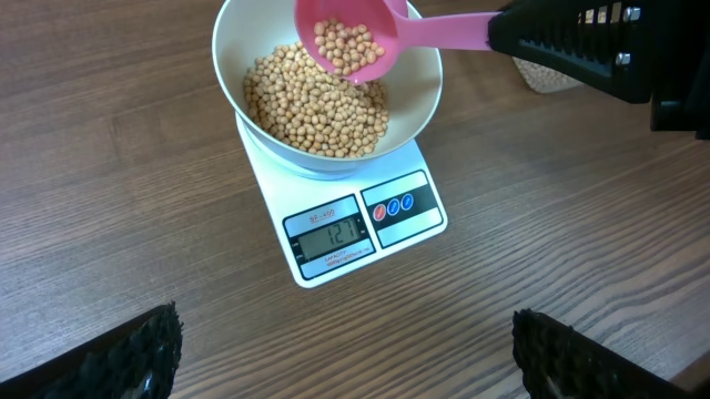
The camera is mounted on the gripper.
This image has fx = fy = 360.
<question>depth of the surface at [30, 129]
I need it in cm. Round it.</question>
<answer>Around 30 centimeters.</answer>
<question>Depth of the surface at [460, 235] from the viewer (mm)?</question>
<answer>Around 355 millimeters.</answer>
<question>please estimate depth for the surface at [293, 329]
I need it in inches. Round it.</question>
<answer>Around 12 inches.</answer>
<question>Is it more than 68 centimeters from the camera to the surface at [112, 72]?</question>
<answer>No.</answer>
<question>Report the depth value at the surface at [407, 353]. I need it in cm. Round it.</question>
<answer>Around 31 centimeters.</answer>
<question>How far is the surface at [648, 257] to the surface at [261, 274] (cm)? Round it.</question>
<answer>Around 42 centimeters.</answer>
